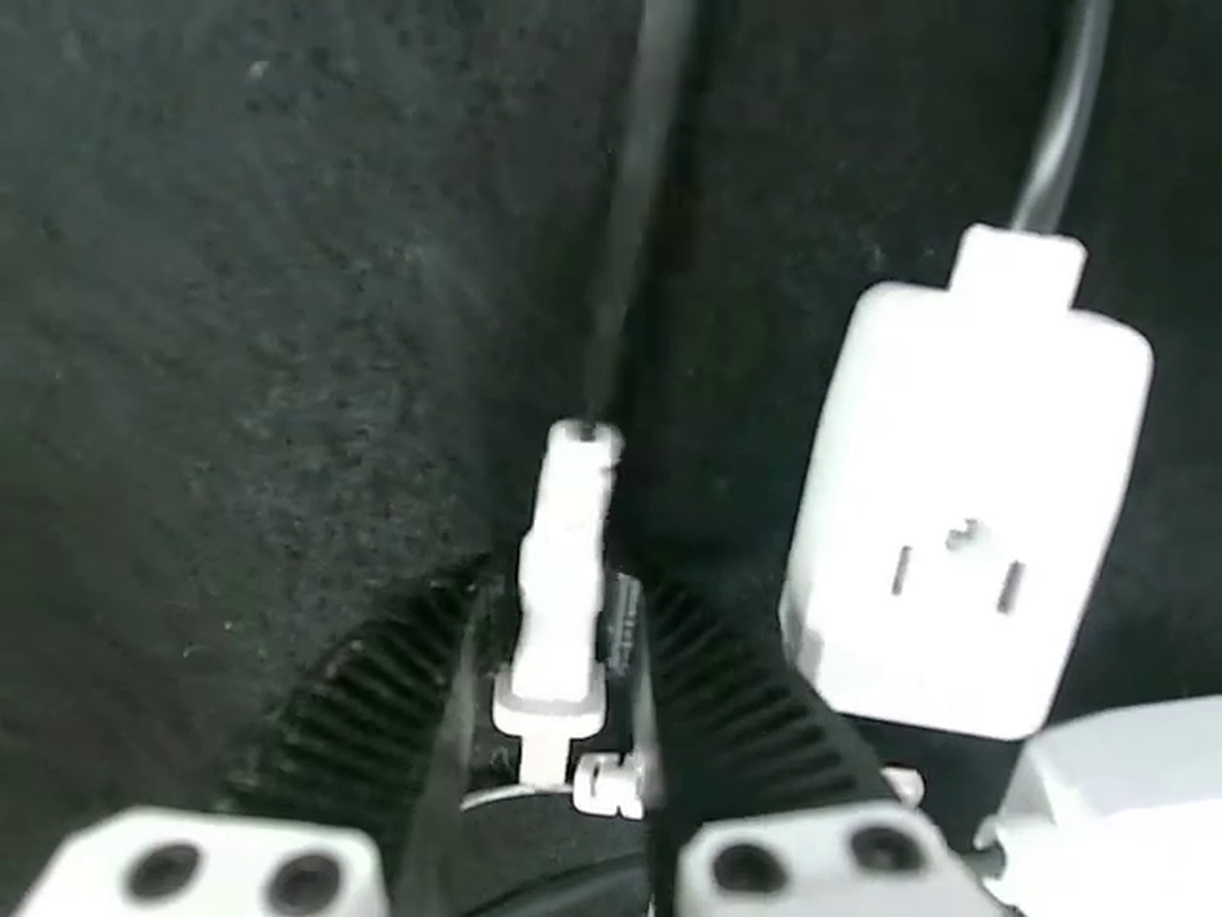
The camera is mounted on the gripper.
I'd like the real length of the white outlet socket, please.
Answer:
About 0.057 m
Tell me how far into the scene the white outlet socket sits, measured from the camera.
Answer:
About 0.094 m
